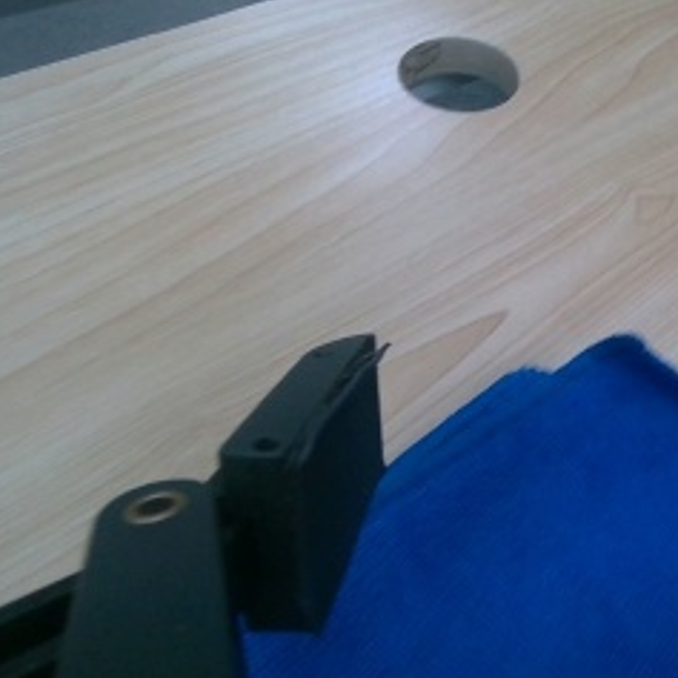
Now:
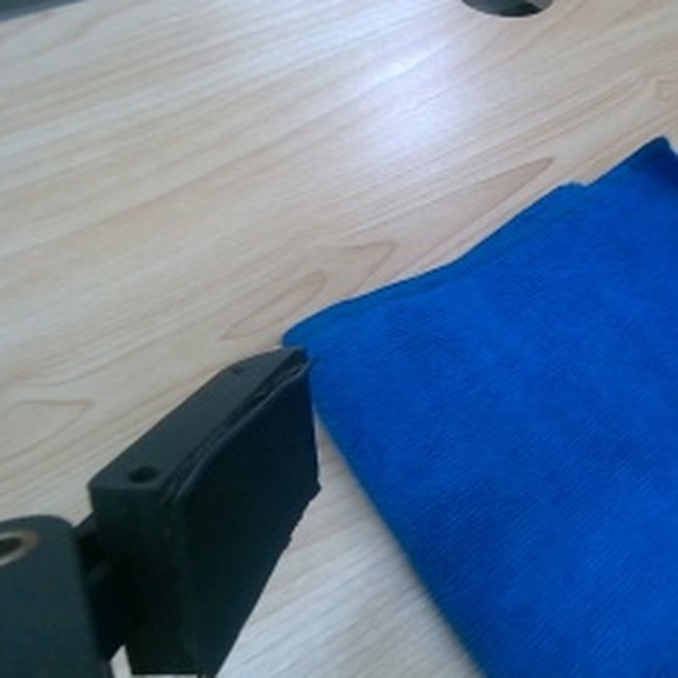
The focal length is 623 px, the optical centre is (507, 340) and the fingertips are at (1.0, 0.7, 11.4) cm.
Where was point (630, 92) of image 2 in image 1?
[605, 214]
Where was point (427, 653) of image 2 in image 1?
out of view
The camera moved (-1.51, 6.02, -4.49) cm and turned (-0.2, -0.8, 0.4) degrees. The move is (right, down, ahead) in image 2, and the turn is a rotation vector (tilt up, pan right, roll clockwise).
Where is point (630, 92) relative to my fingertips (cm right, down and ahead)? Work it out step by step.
In image 1: (605, 214)
Lens distortion: small
Corrected for the turn = (605, 214) rotated by (0.2, 0.8, -0.4) degrees = (613, 211)
Shift in y = 211 - 92 = 119 px
Pixels from centre = 211 - 340 = -129 px
Depth = (focal length · move down - pixels from centre · move ahead) / shift = (623 · 6.02 - (-129) · (-4.49)) / 119 = (3750.46 - 579.21) / 119 = 3171.25 / 119 = 26.6 cm
Right of the camera = (x - centre x) · depth / focal length = (630 - 507) · 26.6 / 623 = 5.3 cm
Down from the camera = (y - centre y) · depth / focal length = (92 - 340) · 26.6 / 623 = -10.6 cm
Offset = (right, down, depth) - fingertips = (5.3, -10.6, 26.6) - (1.0, 0.7, 11.4) = (4.3, -11.3, 15.2) cm
Between the fingers? no
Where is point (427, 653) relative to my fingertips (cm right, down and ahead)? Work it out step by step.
In image 1: out of view, so can't triangulate
Estimated depth ≈ 14.4 cm
Right of the camera = (x - centre x) · depth / focal length = (427 - 507) · 14.4 / 623 = -1.8 cm
Down from the camera = (y - centre y) · depth / focal length = (653 - 340) · 14.4 / 623 = 7.2 cm
Offset = (right, down, depth) - fingertips = (-1.8, 7.2, 14.4) - (1.0, 0.7, 11.4) = (-2.8, 6.5, 3.0) cm
Between the fingers? no
